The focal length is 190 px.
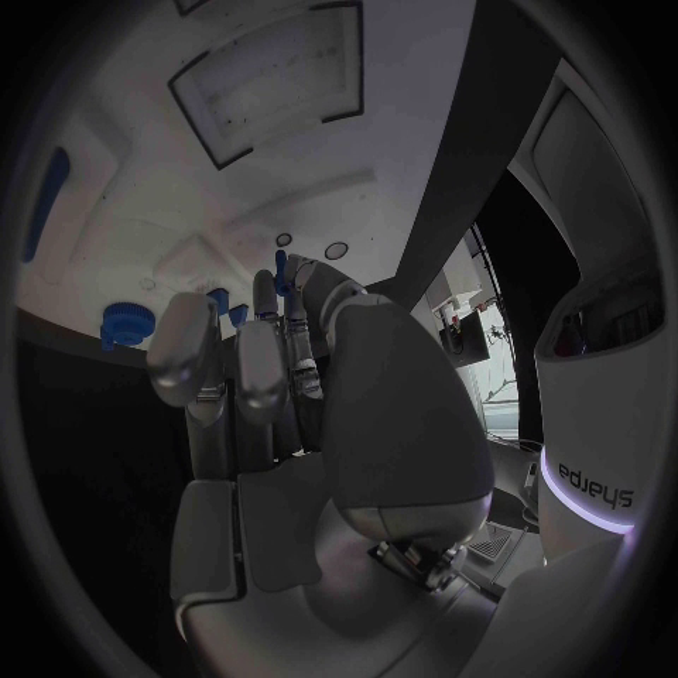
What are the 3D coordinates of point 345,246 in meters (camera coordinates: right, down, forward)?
(0.010, -0.066, 0.164)

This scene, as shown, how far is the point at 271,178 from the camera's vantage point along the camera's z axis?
0.092 metres

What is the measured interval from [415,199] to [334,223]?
74 mm

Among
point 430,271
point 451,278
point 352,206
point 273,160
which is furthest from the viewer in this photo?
point 451,278

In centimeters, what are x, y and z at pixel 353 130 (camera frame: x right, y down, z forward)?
(1.1, -8.8, 7.9)

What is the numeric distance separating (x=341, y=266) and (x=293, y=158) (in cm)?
11.3

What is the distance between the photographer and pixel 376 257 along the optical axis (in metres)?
0.203

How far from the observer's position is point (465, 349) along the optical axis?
1.459m

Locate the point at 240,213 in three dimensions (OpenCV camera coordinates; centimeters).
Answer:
(-5.9, -6.4, 10.4)

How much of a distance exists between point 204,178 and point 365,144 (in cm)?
9.1

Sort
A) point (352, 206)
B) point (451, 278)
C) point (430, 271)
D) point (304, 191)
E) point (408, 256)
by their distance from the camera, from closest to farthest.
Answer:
point (304, 191) < point (352, 206) < point (408, 256) < point (430, 271) < point (451, 278)

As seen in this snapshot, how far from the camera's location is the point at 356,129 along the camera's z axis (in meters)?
0.078

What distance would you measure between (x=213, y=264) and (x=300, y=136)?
10.2 cm

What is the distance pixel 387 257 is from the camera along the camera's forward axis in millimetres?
211

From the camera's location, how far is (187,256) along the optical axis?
111 millimetres

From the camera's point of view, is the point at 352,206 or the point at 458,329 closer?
the point at 352,206

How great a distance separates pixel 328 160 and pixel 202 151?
68 mm

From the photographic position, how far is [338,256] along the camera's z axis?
0.174 m

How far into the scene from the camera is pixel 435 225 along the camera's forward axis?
6.99 inches

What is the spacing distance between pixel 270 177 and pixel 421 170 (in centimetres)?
10.6

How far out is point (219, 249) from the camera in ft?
0.393

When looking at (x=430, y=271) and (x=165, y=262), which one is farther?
(x=430, y=271)
